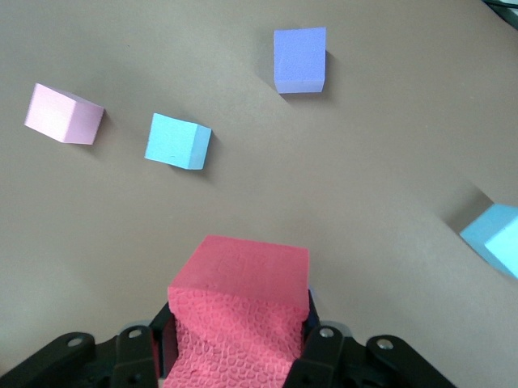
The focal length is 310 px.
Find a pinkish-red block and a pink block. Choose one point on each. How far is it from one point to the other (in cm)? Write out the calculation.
Pinkish-red block: pixel (239, 302), depth ≈ 12.8 cm
Pink block: pixel (63, 116), depth ≈ 41.2 cm
Offset across the image ≈ 29.5 cm
Depth offset = 41.2 - 12.8 = 28.4 cm
Straight-line distance = √(offset across the image² + depth offset²) = √(29.5² + 28.4²) = 40.9 cm
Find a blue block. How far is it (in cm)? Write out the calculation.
Position in the image: (299, 48)
Opposite edges: (299, 29), (299, 92)
Size in the image = 92 - 29 = 63 px
Actual size ≈ 7.3 cm
Depth = focal length × actual size / size in the image = 310 × 7.3 / 63 = 35.9 cm
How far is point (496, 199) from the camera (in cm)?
41.3
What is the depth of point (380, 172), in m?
0.428
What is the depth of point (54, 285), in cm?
51.0
